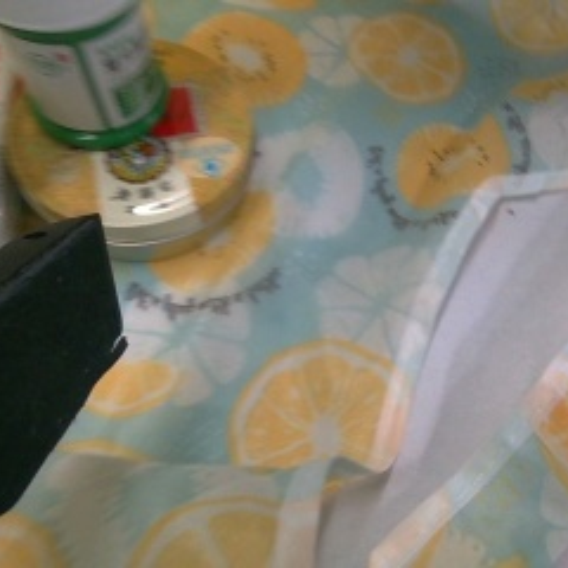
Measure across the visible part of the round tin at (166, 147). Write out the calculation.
True size ~ 6.8 cm
Endpoints: (24, 198), (249, 119)
Apparent size = sqrt((249 - 24)**2 + (198 - 119)**2) = 238 px
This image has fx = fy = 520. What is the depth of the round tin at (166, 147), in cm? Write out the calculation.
Depth = focal length * true size / apparent size = 520 * 6.8 / 238 = 14.9 cm
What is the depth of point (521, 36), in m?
0.202
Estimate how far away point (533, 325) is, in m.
0.171
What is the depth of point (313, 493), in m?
0.136
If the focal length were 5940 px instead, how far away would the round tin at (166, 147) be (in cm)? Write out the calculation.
Depth = focal length * true size / apparent size = 5940 * 6.8 / 238 = 169.7 cm
